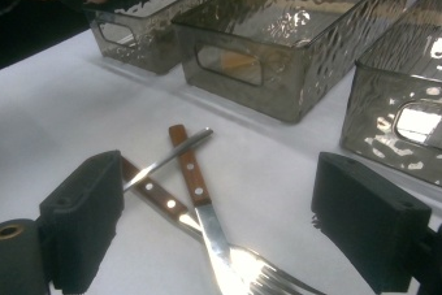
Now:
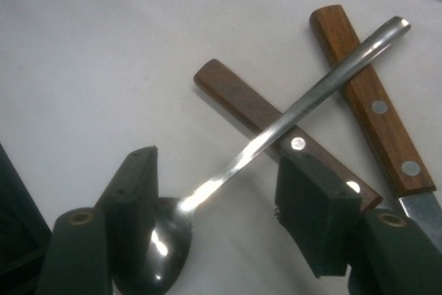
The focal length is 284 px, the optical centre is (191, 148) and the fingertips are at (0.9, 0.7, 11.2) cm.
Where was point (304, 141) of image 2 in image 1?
[152, 185]
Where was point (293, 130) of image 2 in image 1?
[148, 181]
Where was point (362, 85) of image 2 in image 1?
[184, 157]
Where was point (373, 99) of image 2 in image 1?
[188, 163]
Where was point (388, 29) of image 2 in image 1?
[201, 131]
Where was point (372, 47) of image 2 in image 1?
[193, 139]
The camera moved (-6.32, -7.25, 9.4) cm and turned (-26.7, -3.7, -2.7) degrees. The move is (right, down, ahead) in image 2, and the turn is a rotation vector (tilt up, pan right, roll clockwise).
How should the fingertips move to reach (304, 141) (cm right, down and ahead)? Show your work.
Match in image 1: (152, 185)
Lens distortion: small
With the camera's turn undone = (152, 185) rotated by (26.7, 3.7, 2.7) degrees = (171, 47)
Parallax in x = 171 - 304 = -133 px
Pixels from centre = 171 - 191 = -20 px
Depth = (focal length · move right - pixels from centre · move ahead) / parallax = (284 · (-6.32) - (-20) · 9.4) / (-133) = (-1794.88 - (-188)) / (-133) = -1606.88 / (-133) = 12.1 cm
Right of the camera = (x - centre x) · depth / focal length = (304 - 191) · 12.1 / 284 = 4.8 cm
Down from the camera = (y - centre y) · depth / focal length = (141 - 148) · 12.1 / 284 = -0.3 cm
Offset = (right, down, depth) - fingertips = (4.8, -0.3, 12.1) - (0.9, 0.7, 11.2) = (3.9, -1.0, 0.9) cm
Between the fingers? maybe
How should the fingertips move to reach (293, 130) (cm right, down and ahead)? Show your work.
Match in image 1: (148, 181)
Lens distortion: small
With the camera's turn undone = (148, 181) rotated by (26.7, 3.7, 2.7) degrees = (167, 43)
Parallax in x = 167 - 293 = -126 px
Pixels from centre = 167 - 191 = -24 px
Depth = (focal length · move right - pixels from centre · move ahead) / parallax = (284 · (-6.32) - (-24) · 9.4) / (-126) = (-1794.88 - (-225.6)) / (-126) = -1569.28 / (-126) = 12.5 cm
Right of the camera = (x - centre x) · depth / focal length = (293 - 191) · 12.5 / 284 = 4.5 cm
Down from the camera = (y - centre y) · depth / focal length = (130 - 148) · 12.5 / 284 = -0.8 cm
Offset = (right, down, depth) - fingertips = (4.5, -0.8, 12.5) - (0.9, 0.7, 11.2) = (3.6, -1.5, 1.3) cm
Between the fingers? no
